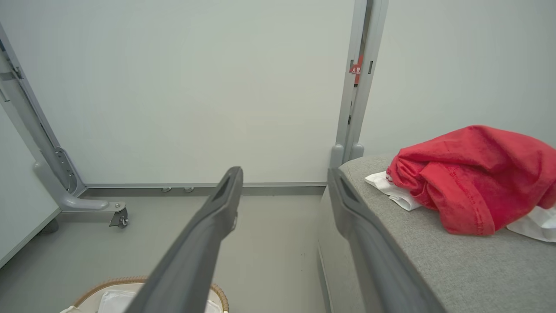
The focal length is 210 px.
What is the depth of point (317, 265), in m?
0.638
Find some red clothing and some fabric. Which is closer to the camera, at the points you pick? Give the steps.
Red clothing: at (478, 173), depth ~ 26.2 cm
Fabric: at (377, 179), depth ~ 35.9 cm
Depths: 26.2 < 35.9
Closer to the camera: red clothing
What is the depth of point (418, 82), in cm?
64.5
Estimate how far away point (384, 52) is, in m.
0.605
